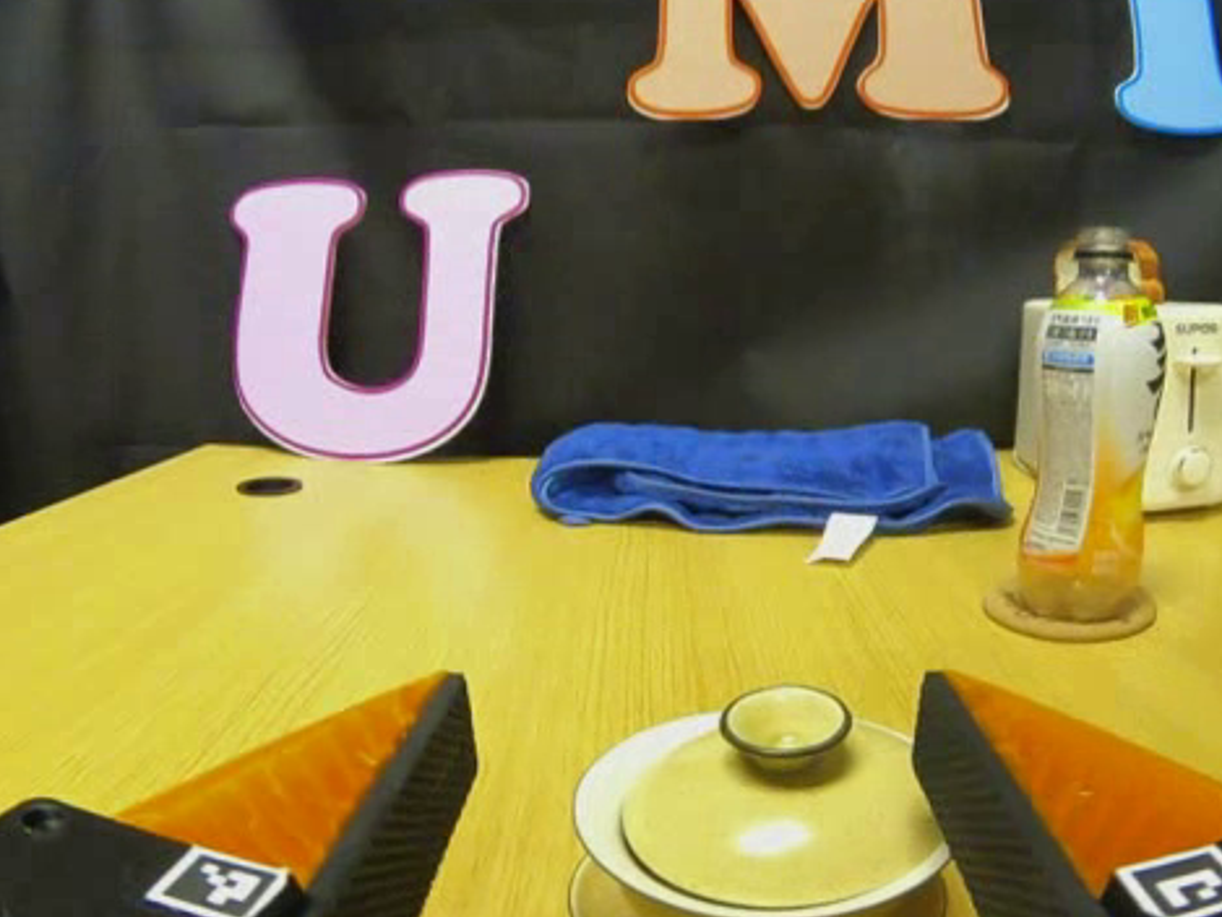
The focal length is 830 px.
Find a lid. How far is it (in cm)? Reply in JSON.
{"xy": [772, 819], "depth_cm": 13.0}
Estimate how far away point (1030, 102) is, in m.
0.698
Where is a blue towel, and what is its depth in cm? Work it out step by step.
Location: (728, 480)
Edge pixels: (535, 476), (996, 476)
Size in the image = 996 - 535 = 461 px
Physical size ~ 32.4 cm
Distance from the camera = focal length * physical size / size in the image = 830 * 32.4 / 461 = 58.3 cm
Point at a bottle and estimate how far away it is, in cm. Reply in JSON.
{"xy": [1098, 350], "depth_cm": 31.6}
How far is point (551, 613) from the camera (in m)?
0.374
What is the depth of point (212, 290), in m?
0.704
